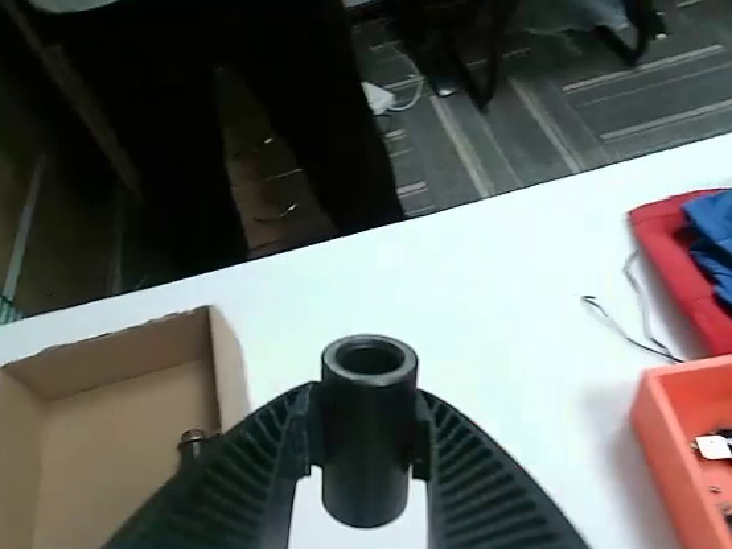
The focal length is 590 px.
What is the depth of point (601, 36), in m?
1.599
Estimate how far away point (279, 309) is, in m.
0.439
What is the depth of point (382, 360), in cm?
14.3
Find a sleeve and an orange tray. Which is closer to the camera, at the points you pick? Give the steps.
Sleeve: pixel (369, 455), depth ≈ 13.3 cm
Orange tray: pixel (690, 516), depth ≈ 28.5 cm
Comparison: 13.3 < 28.5
Closer to the camera: sleeve
